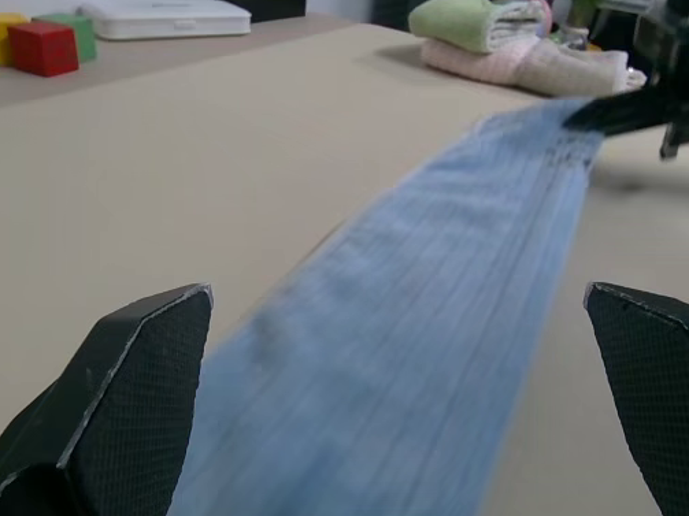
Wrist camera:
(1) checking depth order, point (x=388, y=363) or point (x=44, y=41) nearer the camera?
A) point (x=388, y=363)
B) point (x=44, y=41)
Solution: A) point (x=388, y=363)
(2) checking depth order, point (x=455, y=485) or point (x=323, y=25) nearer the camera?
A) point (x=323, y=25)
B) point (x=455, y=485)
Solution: B) point (x=455, y=485)
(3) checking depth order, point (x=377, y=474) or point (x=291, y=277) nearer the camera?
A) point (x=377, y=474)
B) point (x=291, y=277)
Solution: A) point (x=377, y=474)
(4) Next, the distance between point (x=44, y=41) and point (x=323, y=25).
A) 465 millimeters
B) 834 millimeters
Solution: A) 465 millimeters
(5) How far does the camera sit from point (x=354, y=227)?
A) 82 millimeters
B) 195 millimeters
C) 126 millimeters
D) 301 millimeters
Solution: D) 301 millimeters
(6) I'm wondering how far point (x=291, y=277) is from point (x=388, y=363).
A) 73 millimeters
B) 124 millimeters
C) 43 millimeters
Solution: A) 73 millimeters
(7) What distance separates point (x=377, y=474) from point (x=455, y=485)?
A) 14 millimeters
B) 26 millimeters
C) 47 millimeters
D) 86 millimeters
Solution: B) 26 millimeters
